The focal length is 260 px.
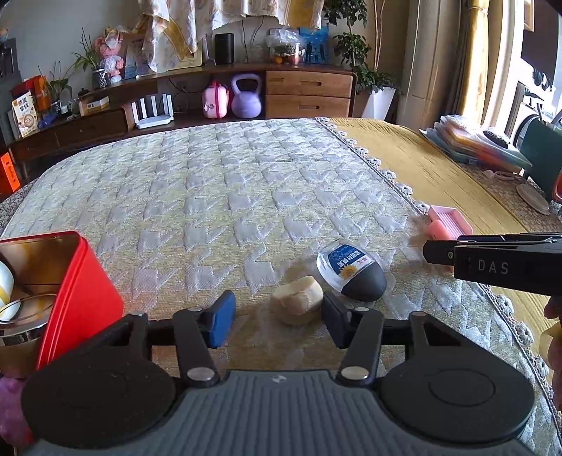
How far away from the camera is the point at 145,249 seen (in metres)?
0.20

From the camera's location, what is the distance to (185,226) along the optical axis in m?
0.22

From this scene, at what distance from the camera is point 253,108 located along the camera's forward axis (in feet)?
4.45

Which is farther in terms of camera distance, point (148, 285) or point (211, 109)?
point (211, 109)

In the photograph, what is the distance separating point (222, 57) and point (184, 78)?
1.010 feet

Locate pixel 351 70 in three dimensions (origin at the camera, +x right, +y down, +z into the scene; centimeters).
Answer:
(45.0, -100.1, 134.1)

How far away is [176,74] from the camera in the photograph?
1221 mm

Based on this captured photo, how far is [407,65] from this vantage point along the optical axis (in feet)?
4.21

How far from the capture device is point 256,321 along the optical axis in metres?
0.16

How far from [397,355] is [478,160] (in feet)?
1.41

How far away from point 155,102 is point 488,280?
1758 millimetres

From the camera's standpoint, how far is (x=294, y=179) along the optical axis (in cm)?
28.5

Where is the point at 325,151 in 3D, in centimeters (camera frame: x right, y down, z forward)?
(6.4, -11.2, 34.0)

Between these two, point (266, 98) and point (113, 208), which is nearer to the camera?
point (113, 208)

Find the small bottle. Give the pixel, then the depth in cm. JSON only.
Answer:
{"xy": [351, 270], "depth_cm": 17.0}

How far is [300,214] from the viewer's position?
239 mm

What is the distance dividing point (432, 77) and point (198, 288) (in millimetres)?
1726

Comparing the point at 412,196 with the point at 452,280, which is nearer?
the point at 452,280
